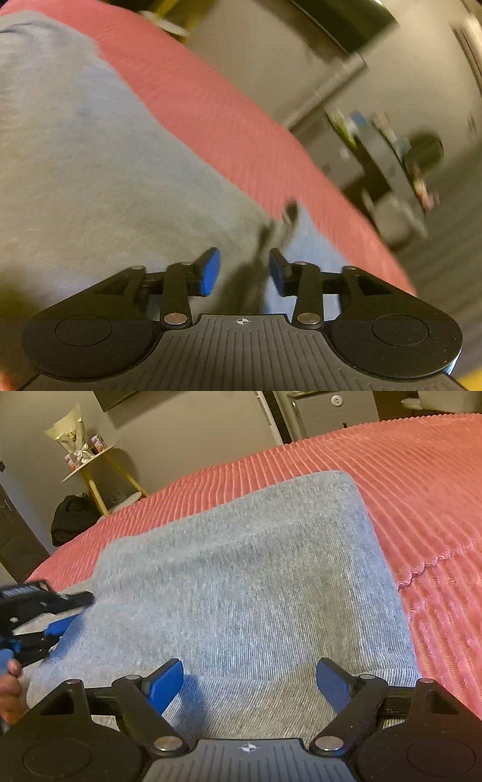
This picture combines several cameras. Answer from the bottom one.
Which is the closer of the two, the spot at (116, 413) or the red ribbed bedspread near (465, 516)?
the red ribbed bedspread near (465, 516)

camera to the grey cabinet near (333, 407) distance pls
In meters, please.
1.07 meters

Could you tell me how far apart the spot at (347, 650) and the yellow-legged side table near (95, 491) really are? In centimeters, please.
181 centimeters

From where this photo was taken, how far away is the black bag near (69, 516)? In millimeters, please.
1679 millimeters

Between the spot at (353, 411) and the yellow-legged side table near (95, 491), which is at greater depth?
the yellow-legged side table near (95, 491)

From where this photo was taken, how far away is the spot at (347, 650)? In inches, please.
5 inches

